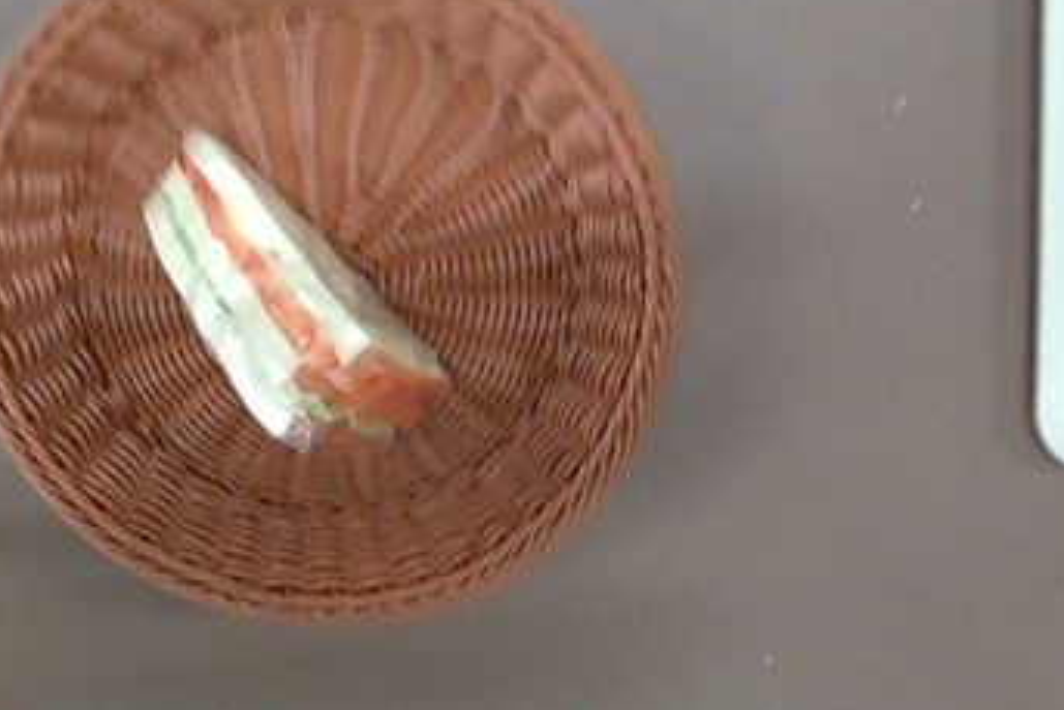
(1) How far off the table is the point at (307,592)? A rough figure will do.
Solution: 5 cm
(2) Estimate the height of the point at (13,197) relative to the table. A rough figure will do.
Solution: 4 cm
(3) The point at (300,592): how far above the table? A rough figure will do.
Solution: 5 cm
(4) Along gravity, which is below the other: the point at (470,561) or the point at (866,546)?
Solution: the point at (866,546)
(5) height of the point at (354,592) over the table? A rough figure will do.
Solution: 5 cm
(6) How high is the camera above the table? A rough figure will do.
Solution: 53 cm
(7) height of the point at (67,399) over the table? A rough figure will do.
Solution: 3 cm
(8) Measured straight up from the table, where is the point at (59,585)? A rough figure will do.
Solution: 0 cm
